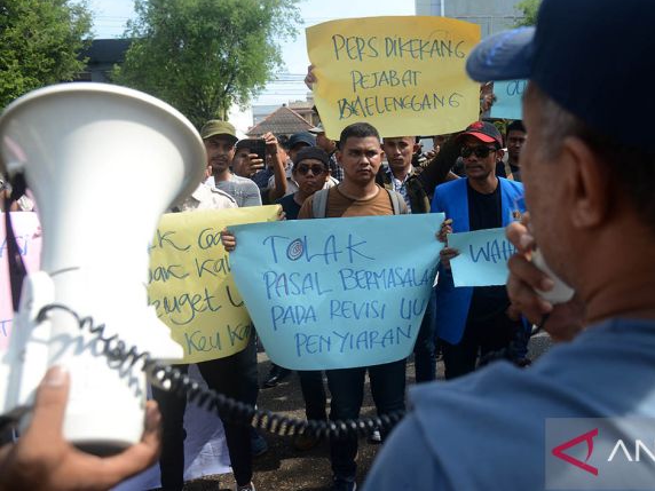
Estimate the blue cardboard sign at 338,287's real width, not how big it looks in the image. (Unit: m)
0.758 meters
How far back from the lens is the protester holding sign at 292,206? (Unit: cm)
410.7 centimeters
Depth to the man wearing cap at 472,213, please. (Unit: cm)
357.1 centimeters
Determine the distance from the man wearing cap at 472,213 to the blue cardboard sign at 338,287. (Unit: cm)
69.6 centimeters
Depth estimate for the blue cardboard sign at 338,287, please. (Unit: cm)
325.8 centimeters
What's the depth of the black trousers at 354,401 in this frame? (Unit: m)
3.292 meters
